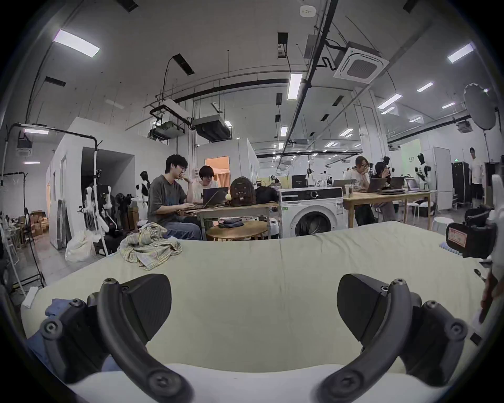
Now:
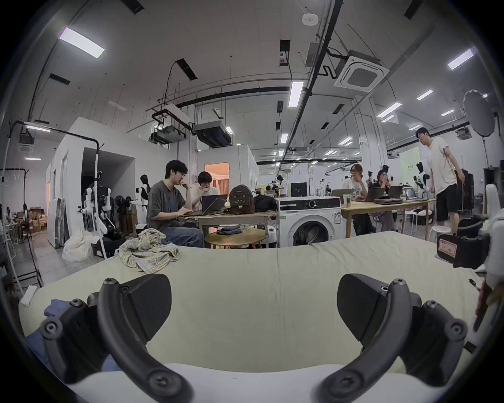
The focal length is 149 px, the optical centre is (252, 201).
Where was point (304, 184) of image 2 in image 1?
[305, 176]
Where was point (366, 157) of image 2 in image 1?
[367, 149]
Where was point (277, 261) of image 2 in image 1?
[280, 252]
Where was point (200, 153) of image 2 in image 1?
[199, 148]
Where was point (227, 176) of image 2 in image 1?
[228, 170]
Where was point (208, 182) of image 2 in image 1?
[209, 176]
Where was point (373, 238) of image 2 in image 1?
[377, 228]
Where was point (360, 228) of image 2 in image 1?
[361, 219]
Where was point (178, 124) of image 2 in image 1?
[177, 119]
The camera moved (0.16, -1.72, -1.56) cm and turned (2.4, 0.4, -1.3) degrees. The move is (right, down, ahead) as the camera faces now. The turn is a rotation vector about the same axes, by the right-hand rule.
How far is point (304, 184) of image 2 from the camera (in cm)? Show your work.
In image 1: (305, 176)
Lens distortion: small
Without the rotation = (305, 176) rotated by (-2.4, -0.4, 1.3) degrees = (304, 184)
Disparity in x = 304 − 304 = 0 px, too small to triangulate
Estimated depth ≈ 764.3 cm
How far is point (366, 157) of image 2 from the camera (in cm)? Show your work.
In image 1: (367, 149)
Lens distortion: too large to triangulate
Estimated depth ≈ 505.6 cm
